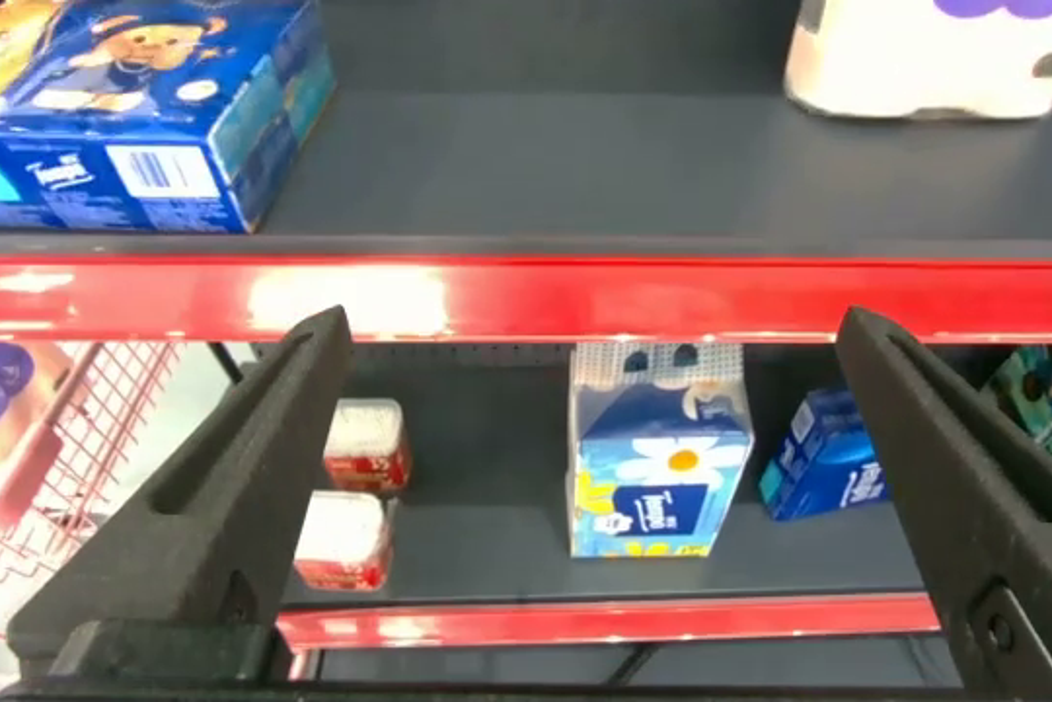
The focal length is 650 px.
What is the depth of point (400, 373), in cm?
77.9
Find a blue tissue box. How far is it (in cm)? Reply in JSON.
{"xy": [135, 88], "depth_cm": 26.9}
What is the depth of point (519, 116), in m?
0.367
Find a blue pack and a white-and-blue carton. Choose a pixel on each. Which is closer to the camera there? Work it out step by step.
Blue pack: at (826, 459), depth ≈ 57.6 cm
White-and-blue carton: at (661, 459), depth ≈ 49.9 cm
Depths: 49.9 < 57.6
Closer to the camera: white-and-blue carton
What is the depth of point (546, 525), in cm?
65.1
